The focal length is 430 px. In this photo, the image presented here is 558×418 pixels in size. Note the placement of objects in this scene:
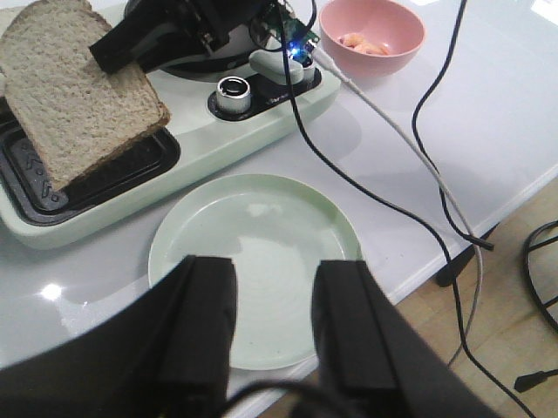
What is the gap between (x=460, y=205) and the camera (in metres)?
0.450

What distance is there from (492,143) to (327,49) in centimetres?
22.8

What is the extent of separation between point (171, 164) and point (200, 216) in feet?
0.199

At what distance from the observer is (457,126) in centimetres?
52.4

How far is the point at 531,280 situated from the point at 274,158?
1147 millimetres

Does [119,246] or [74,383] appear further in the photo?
[119,246]

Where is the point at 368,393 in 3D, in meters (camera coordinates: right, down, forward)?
(0.015, 0.034, 0.072)

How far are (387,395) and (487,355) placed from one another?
1277mm

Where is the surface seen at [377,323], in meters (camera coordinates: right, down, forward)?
(0.020, 0.027, 0.087)

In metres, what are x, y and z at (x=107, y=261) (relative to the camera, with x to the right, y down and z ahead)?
(-0.150, 0.063, 0.376)

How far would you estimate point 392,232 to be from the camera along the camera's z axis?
42.2cm

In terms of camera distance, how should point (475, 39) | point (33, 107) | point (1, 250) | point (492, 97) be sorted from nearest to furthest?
point (33, 107) < point (1, 250) < point (492, 97) < point (475, 39)

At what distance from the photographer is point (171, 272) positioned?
10.2 centimetres

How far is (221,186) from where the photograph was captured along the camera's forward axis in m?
0.415

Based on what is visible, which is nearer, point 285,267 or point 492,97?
point 285,267

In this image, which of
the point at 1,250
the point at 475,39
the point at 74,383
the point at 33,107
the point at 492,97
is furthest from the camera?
the point at 475,39

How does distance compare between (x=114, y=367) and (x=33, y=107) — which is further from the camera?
(x=33, y=107)

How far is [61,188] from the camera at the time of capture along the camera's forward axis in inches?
12.41

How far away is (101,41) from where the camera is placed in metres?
0.294

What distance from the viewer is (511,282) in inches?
50.79

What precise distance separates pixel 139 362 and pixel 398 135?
477 mm

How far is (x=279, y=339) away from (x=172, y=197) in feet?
0.558

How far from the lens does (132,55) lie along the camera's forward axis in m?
0.306
